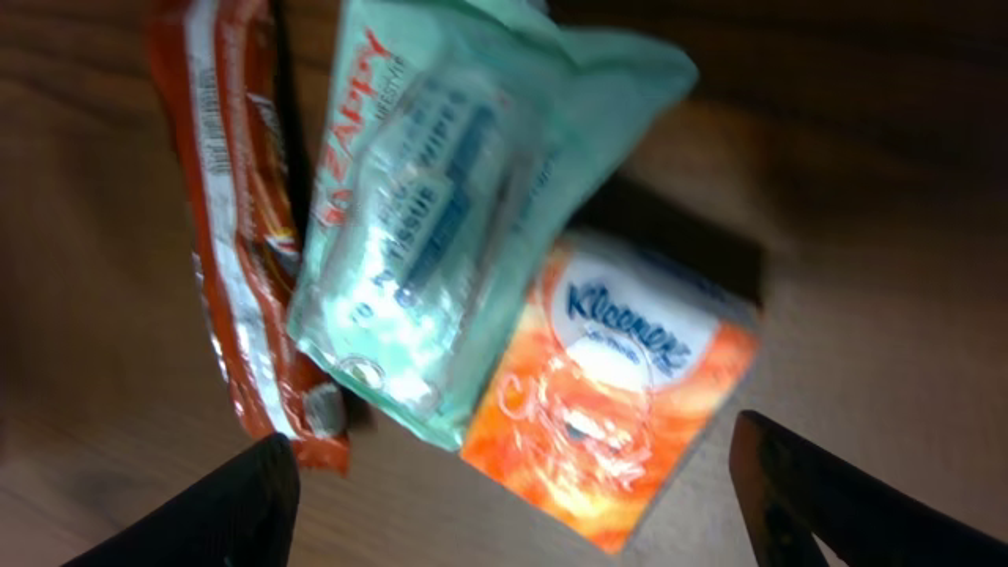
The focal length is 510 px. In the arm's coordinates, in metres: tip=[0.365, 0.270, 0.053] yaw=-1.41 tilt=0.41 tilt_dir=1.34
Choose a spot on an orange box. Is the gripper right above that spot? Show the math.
Orange box: at (624, 361)
Going straight down, the gripper lands at: (551, 390)
Gap right in the picture: about 0.017 m
Gap up in the picture: about 0.011 m
Picture right, in the arm's axes = (cos(yaw), sin(yaw)) = (cos(-1.41), sin(-1.41)) = (0.160, -0.987)
Picture up, in the arm's axes = (-sin(yaw), cos(yaw)) = (0.987, 0.160)
Move = gap right * picture right + gap up * picture up = 0.017 * (0.160, -0.987) + 0.011 * (0.987, 0.160) = (0.014, -0.015) m
New position = tip + move = (0.365, 0.270) + (0.014, -0.015) = (0.379, 0.255) m
Length of the move = sqrt(0.014^2 + (-0.015)^2) = 0.021 m
Lined up (within 0.02 m)? 0.021 >= 0.02, so no
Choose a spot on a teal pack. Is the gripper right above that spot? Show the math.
Teal pack: at (495, 104)
Going straight down, the gripper lands at: (551, 390)
Gap right in the picture: about -0.010 m
Gap up in the picture: about 0.067 m
Picture right, in the arm's axes = (cos(yaw), sin(yaw)) = (cos(-1.41), sin(-1.41)) = (0.160, -0.987)
Picture up, in the arm's axes = (-sin(yaw), cos(yaw)) = (0.987, 0.160)
Move = gap right * picture right + gap up * picture up = -0.010 * (0.160, -0.987) + 0.067 * (0.987, 0.160) = (0.065, 0.021) m
New position = tip + move = (0.365, 0.270) + (0.065, 0.021) = (0.430, 0.291) m
Length of the move = sqrt(0.065^2 + 0.021^2) = 0.068 m
Lined up (within 0.02 m)? 0.068 >= 0.02, so no
